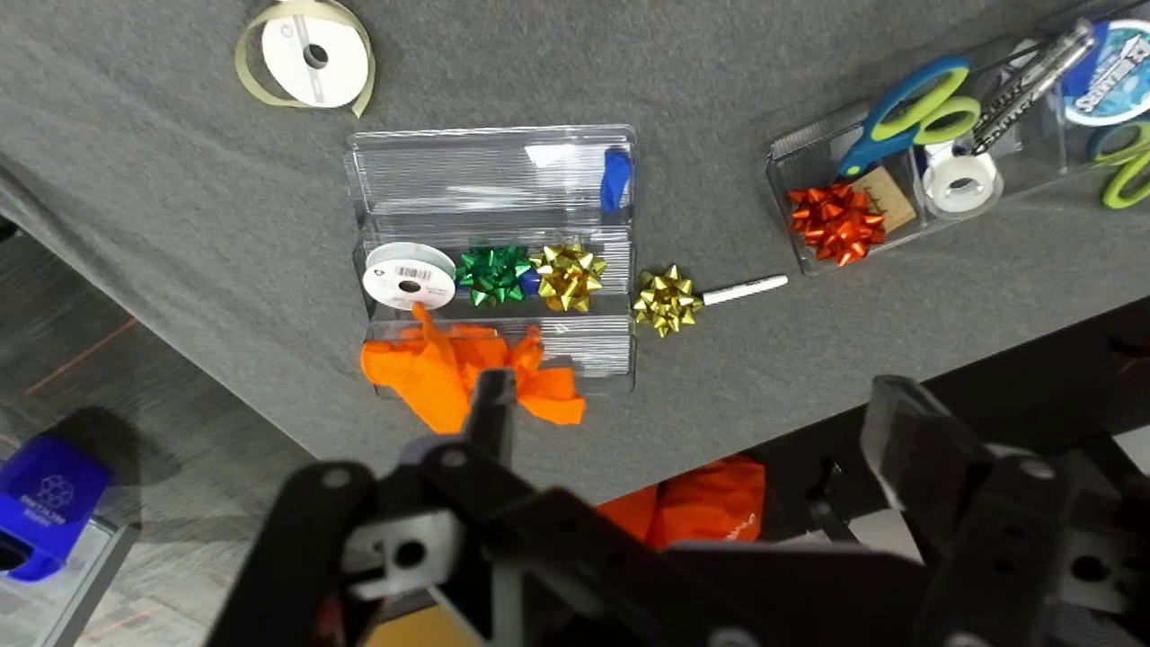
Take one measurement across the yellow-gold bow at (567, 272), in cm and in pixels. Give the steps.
Physical size ≈ 5.9 cm
Opposite edges: (566, 311), (569, 245)
Size in pixels = √((569 − 566)² + (311 − 245)²) = 66 px
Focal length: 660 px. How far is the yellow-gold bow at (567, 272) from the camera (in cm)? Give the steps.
Distance = focal length × physical size ÷ size in pixels = 660 × 5.9 ÷ 66 = 59.0 cm
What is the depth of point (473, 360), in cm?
59.1
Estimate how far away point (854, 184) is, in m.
0.568
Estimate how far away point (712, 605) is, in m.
0.074
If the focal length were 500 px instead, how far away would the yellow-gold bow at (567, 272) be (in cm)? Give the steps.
Distance = focal length × physical size ÷ size in pixels = 500 × 5.9 ÷ 66 = 44.7 cm
